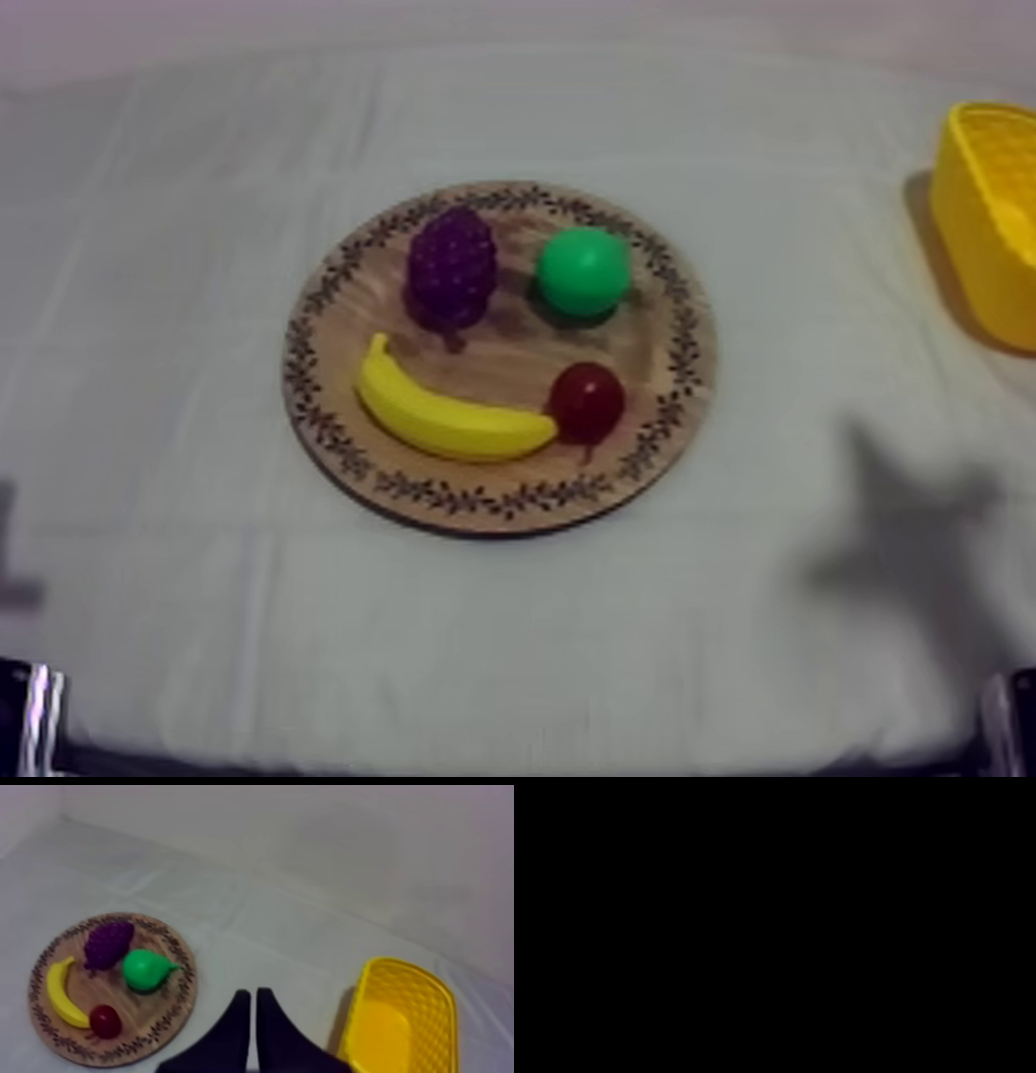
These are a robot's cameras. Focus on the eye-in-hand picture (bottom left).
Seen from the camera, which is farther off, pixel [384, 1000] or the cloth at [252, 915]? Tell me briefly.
For pixel [384, 1000] versus the cloth at [252, 915], the deeper object is the cloth at [252, 915].
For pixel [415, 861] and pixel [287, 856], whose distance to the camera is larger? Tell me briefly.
Comparing pixel [415, 861] with pixel [287, 856], the object at greater depth is pixel [287, 856].
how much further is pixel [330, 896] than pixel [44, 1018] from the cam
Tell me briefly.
The distance from the camera to pixel [330, 896] exceeds that to pixel [44, 1018] by 0.299 metres.
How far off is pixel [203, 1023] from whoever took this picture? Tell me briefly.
The z-distance from the camera to pixel [203, 1023] is 0.419 metres.
